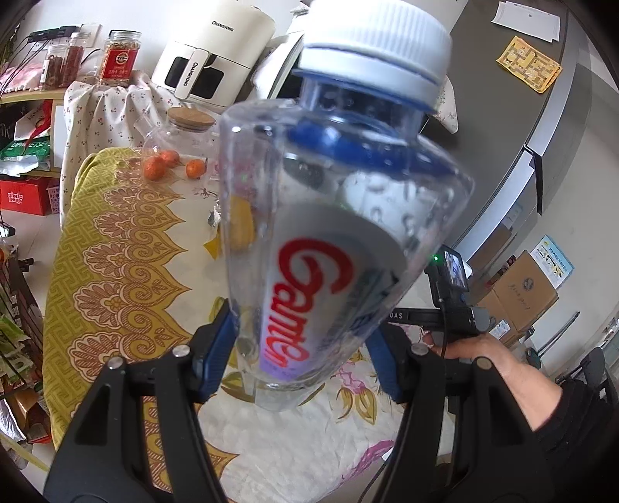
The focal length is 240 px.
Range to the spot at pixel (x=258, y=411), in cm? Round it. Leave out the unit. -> 18
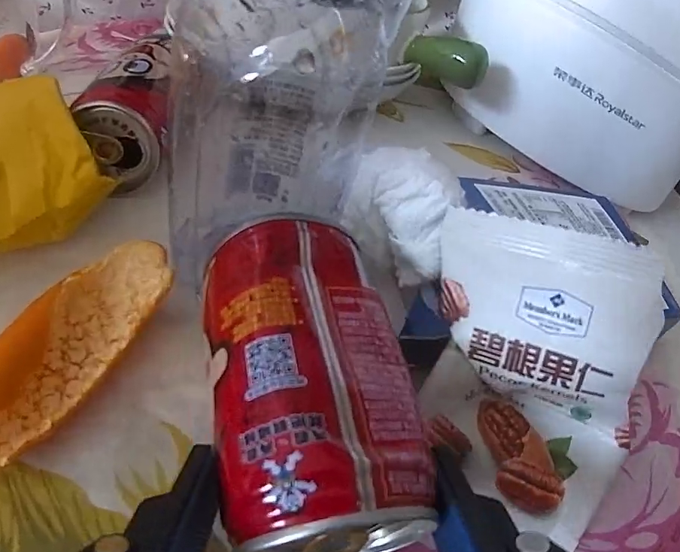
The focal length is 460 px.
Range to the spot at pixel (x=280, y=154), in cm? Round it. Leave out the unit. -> 12
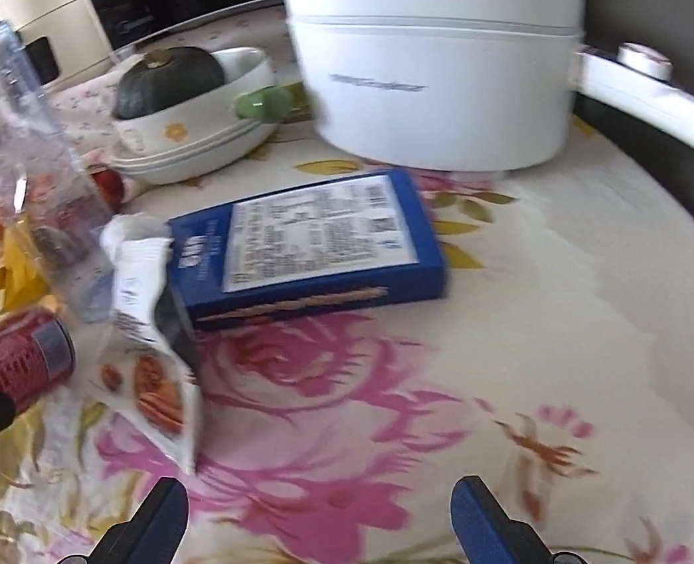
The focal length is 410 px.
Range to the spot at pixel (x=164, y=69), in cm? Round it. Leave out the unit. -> 29
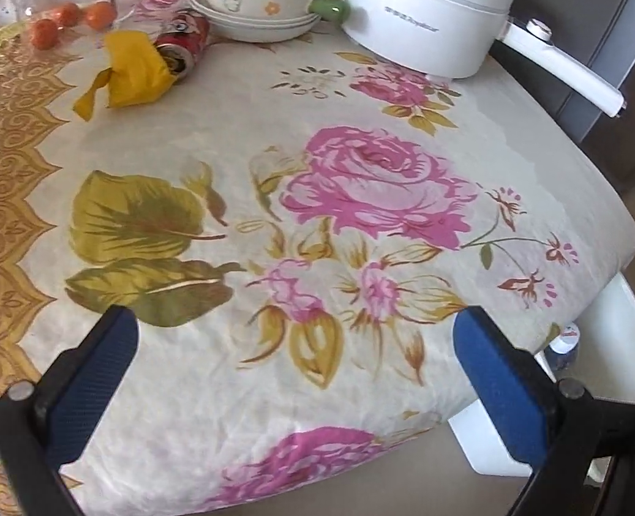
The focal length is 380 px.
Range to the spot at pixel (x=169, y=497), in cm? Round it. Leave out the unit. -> 17
